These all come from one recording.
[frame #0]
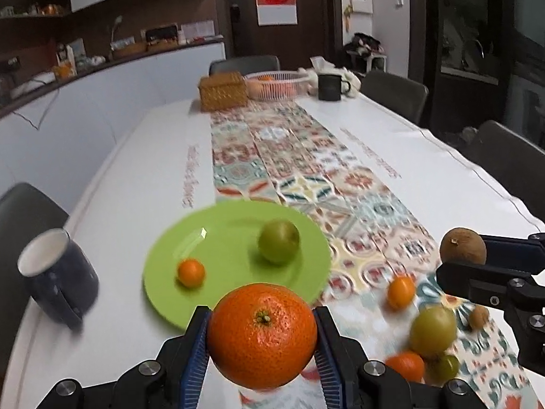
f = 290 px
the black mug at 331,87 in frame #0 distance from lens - 877 mm
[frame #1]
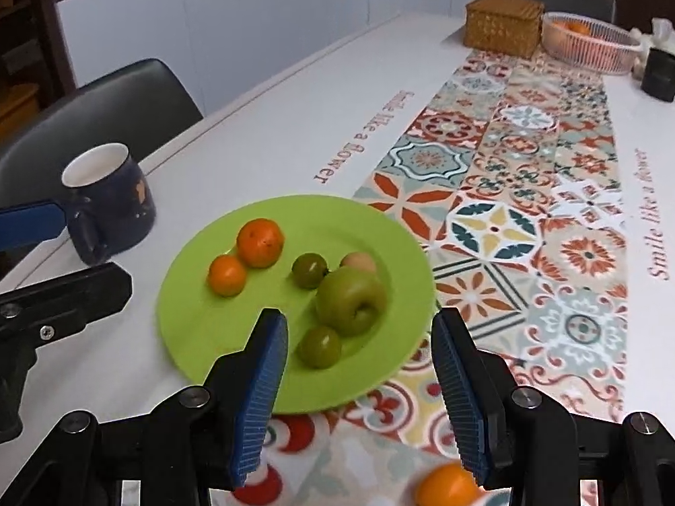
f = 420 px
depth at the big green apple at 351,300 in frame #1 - 273 mm
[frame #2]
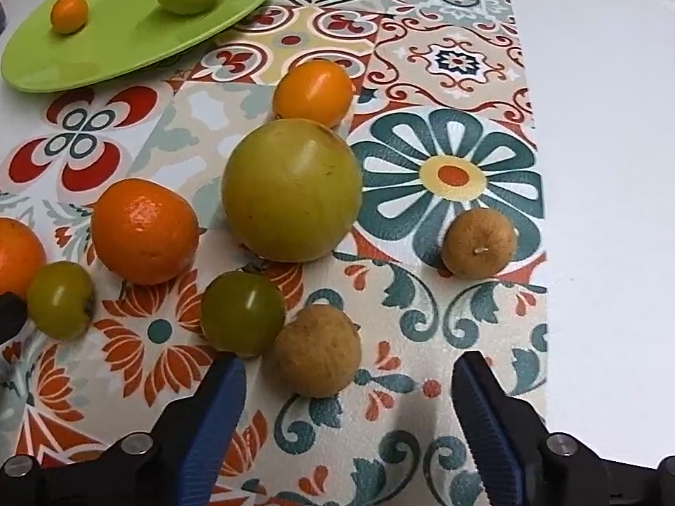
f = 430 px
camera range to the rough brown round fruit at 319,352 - 120 mm
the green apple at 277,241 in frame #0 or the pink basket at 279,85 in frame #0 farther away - the pink basket
